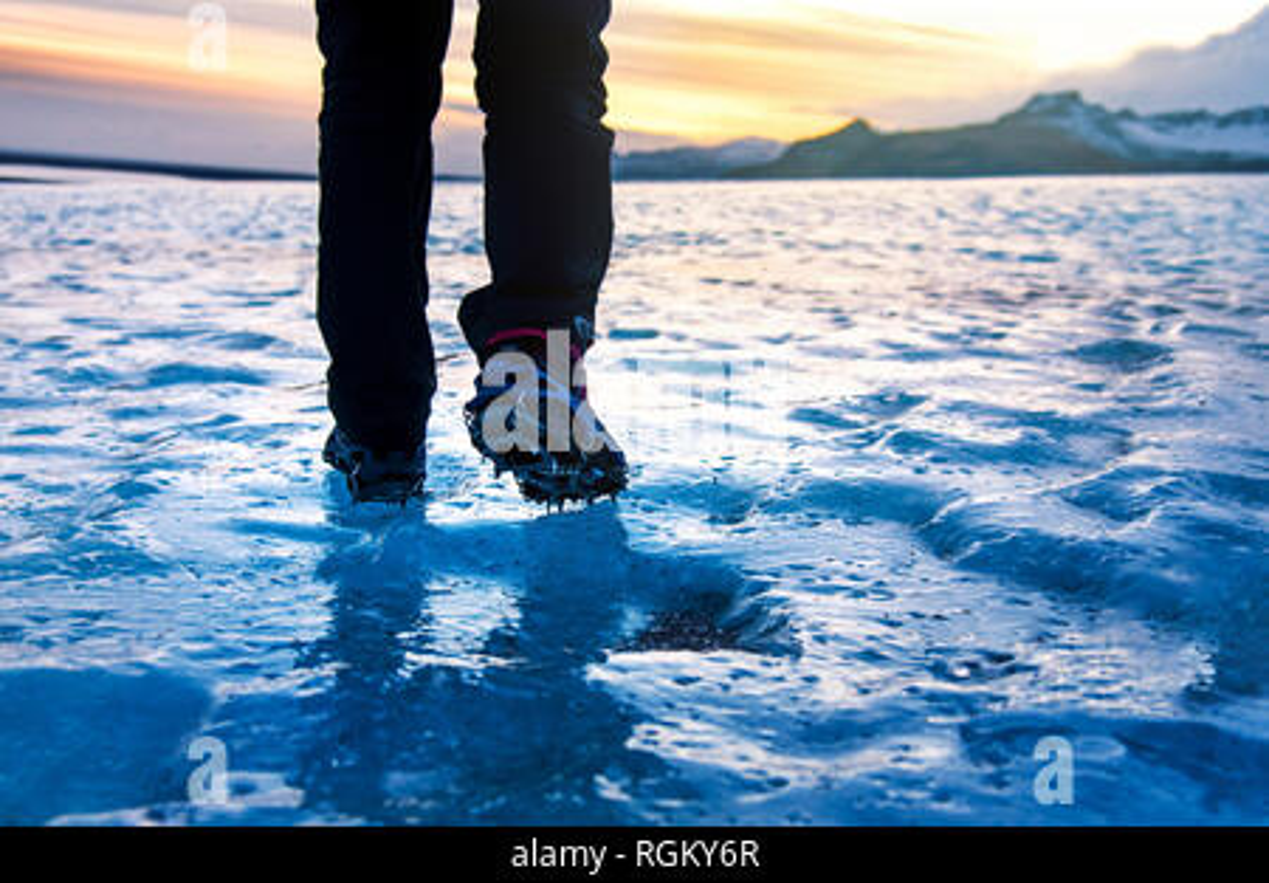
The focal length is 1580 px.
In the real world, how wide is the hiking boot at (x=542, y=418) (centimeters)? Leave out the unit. 14
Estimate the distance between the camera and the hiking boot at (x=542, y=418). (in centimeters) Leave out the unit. 179
